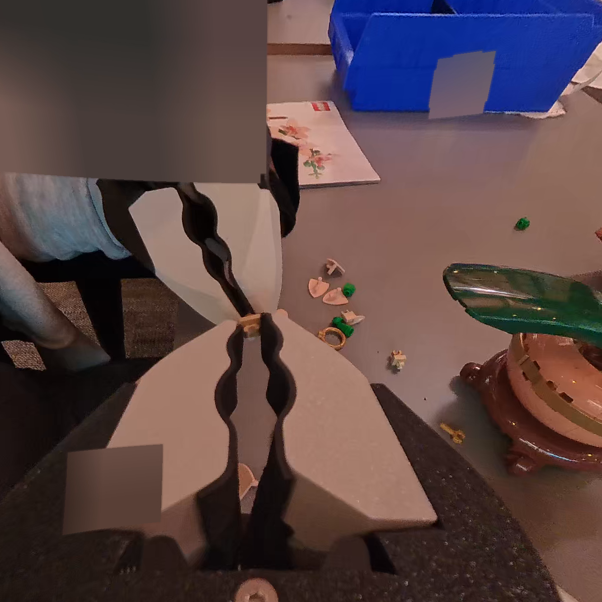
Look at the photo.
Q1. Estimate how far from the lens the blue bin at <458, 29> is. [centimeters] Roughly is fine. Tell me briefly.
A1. 48 centimeters.

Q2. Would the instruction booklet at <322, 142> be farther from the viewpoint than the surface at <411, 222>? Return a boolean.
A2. True

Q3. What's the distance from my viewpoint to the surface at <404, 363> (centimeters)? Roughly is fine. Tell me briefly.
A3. Around 25 centimeters.

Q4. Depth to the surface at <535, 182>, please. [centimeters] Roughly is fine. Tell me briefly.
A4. Looks like 45 centimeters.

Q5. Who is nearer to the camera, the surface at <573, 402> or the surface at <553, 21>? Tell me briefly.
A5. The surface at <573, 402> sits closer.

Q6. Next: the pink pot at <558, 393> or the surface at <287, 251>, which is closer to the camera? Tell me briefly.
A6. The pink pot at <558, 393> is closer to the camera.

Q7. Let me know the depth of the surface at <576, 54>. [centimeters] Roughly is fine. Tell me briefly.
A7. 52 centimeters or so.

